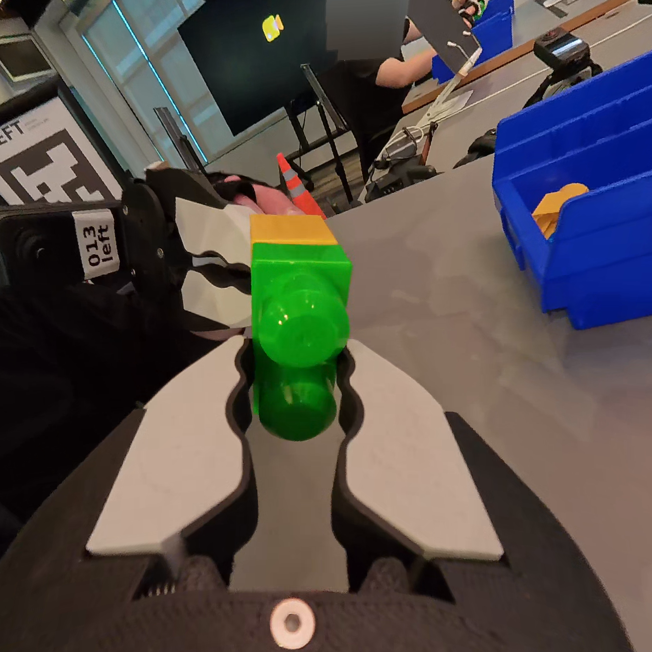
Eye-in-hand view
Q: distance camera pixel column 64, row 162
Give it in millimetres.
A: 728 millimetres.
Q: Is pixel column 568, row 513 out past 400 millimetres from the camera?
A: No.
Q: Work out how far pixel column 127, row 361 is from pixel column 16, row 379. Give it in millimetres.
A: 111 millimetres.
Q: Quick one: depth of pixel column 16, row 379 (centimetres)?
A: 28.9 centimetres.
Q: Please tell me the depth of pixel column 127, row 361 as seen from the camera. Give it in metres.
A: 0.392 metres.
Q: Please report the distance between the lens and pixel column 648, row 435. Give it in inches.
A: 8.0 inches.
